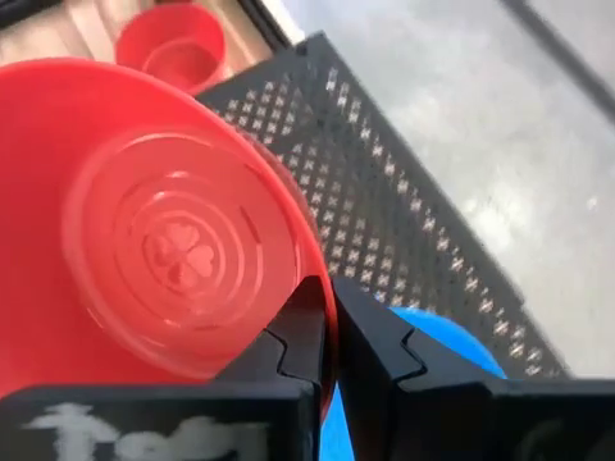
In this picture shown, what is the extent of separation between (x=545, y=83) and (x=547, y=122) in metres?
0.15

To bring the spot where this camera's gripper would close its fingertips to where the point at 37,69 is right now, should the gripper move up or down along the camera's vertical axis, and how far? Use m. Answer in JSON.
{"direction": "up", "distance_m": 0.058}

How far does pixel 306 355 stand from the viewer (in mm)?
66

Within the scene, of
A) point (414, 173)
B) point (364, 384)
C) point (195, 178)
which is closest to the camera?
point (364, 384)

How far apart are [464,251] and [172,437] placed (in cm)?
27.6

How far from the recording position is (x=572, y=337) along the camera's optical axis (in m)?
1.20

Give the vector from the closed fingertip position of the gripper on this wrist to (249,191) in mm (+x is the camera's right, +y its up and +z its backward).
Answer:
(-27, 31, -27)

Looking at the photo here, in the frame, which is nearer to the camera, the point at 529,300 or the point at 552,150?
the point at 529,300

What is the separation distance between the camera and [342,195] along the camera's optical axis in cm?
29.4

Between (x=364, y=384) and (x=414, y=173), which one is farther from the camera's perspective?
(x=414, y=173)

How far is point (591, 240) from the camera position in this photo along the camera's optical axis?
4.224 feet

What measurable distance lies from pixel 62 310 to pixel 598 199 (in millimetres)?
1554

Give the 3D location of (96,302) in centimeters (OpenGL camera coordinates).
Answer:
(-7.8, -2.7, -15.1)

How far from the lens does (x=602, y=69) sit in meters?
1.45

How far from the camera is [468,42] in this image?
1.48 metres

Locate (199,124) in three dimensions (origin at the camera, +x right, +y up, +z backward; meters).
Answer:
(-0.033, 0.033, -0.127)

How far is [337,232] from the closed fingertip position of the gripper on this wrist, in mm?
179

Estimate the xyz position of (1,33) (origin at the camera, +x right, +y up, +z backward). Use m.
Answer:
(-0.375, 0.241, -0.495)

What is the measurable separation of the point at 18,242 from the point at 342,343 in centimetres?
11.5

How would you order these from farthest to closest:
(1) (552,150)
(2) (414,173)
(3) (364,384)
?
1. (1) (552,150)
2. (2) (414,173)
3. (3) (364,384)

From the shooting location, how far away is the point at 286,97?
1.033 feet

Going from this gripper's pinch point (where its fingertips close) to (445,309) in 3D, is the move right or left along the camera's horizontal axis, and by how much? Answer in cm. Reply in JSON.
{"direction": "right", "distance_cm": 8.2}

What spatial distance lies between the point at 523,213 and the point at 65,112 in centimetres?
139.9

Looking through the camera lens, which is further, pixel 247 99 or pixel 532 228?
pixel 532 228

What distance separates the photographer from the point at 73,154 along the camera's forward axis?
13.3 cm

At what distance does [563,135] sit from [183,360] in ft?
5.11

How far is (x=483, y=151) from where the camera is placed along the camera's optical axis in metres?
1.36
